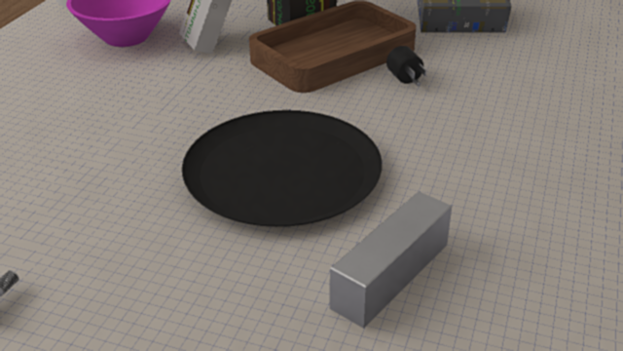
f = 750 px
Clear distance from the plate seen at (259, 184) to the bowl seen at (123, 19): 18.2 centimeters
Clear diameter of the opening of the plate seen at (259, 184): 16.1 centimeters
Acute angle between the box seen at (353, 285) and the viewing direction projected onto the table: 40 degrees
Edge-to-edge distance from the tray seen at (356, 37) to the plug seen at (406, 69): 1.8 centimeters
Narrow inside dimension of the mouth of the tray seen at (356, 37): 8.3 centimeters
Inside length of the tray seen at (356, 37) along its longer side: 14.6 centimeters
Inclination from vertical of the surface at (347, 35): 90 degrees
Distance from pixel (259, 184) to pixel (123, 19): 27.5 centimeters
